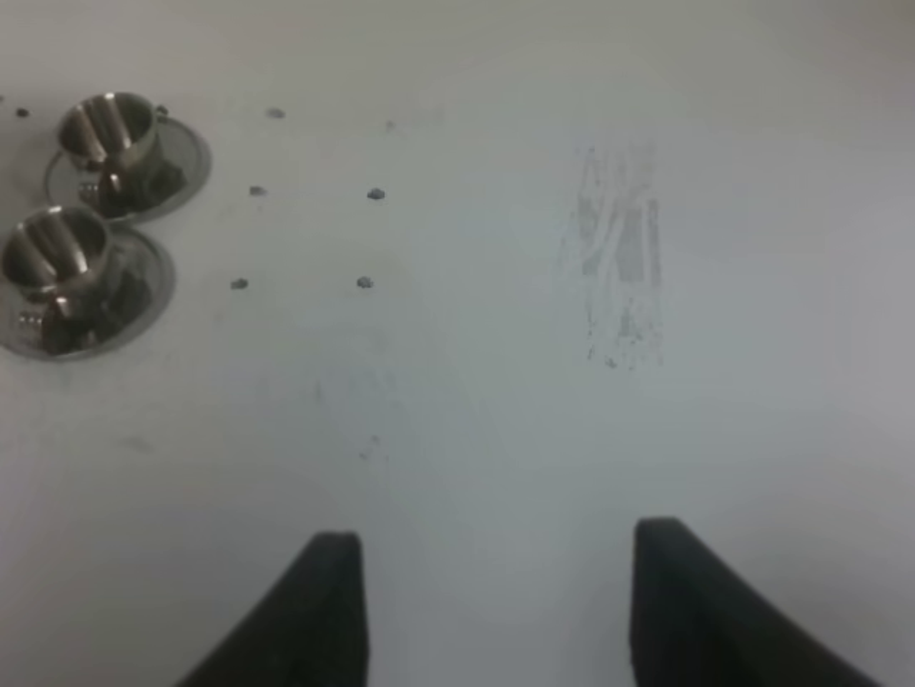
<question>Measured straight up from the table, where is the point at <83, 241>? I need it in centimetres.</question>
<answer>2.8 cm.</answer>
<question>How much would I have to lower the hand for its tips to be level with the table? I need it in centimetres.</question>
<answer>23.5 cm.</answer>
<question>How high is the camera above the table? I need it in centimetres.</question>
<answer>34.9 cm.</answer>
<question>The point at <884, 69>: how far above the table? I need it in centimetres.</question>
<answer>0.0 cm.</answer>
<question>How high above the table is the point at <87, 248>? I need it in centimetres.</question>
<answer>2.6 cm.</answer>
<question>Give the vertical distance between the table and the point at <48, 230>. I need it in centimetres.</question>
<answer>3.2 cm.</answer>
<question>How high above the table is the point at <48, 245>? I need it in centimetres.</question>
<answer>2.7 cm.</answer>
